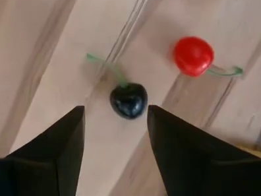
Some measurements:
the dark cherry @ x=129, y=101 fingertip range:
0.032 m.
